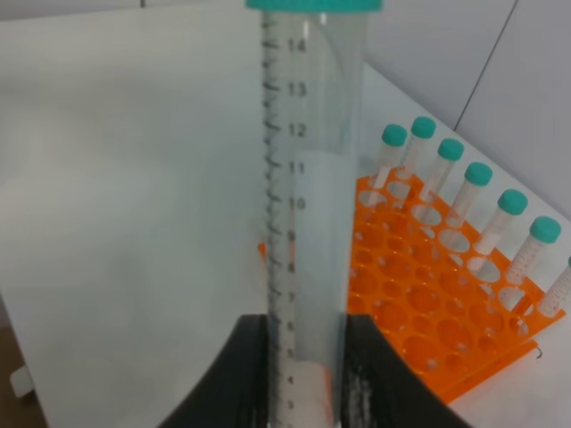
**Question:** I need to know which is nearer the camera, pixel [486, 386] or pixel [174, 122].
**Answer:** pixel [486, 386]

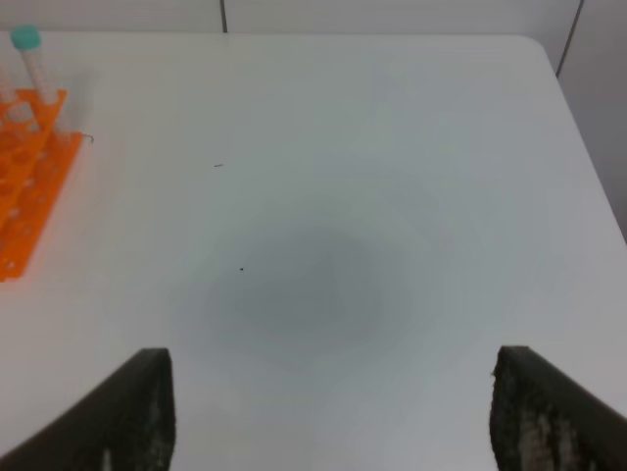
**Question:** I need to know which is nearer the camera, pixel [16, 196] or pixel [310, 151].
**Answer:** pixel [16, 196]

